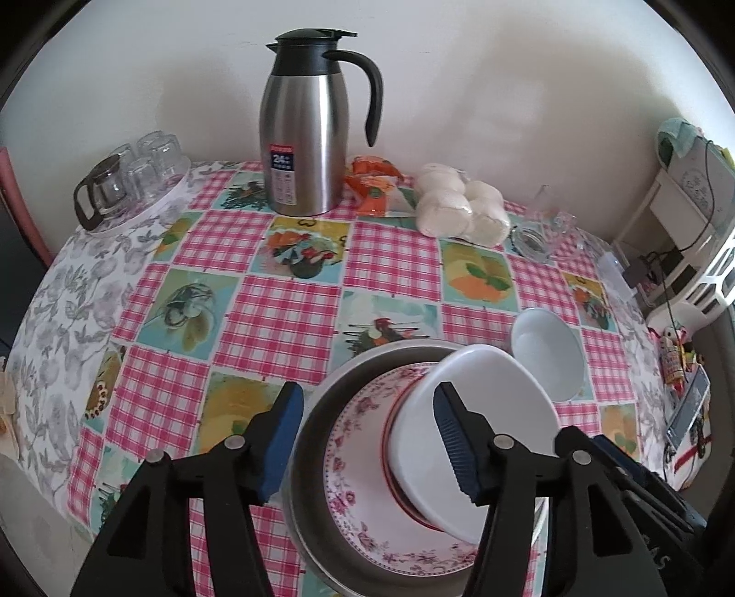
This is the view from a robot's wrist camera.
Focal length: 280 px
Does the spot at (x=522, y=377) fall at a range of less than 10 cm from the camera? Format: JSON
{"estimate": false}

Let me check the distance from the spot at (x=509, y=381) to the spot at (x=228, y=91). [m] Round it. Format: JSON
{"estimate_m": 0.63}

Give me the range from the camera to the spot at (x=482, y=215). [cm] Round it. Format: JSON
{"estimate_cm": 35}

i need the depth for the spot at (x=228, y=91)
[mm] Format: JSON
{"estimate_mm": 365}

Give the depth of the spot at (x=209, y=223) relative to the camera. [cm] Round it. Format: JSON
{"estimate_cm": 37}

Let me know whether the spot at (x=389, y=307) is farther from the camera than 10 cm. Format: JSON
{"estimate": true}

